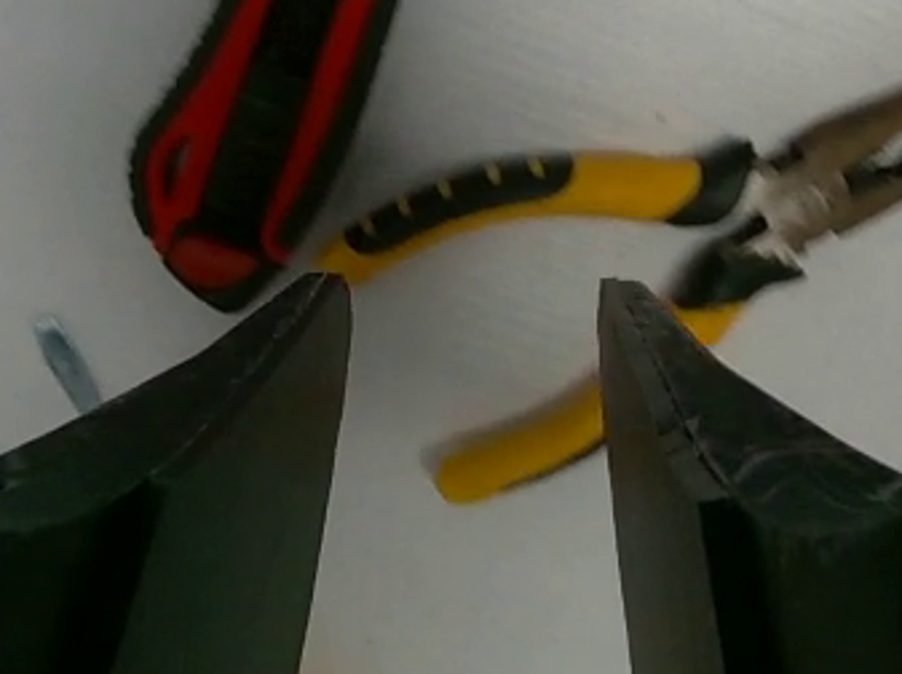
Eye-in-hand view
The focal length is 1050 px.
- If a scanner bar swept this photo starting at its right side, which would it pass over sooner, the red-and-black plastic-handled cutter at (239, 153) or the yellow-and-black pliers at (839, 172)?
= the yellow-and-black pliers
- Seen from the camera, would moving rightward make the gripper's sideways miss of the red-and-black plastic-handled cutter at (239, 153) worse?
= yes
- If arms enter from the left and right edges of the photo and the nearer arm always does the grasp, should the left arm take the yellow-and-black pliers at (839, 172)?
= no
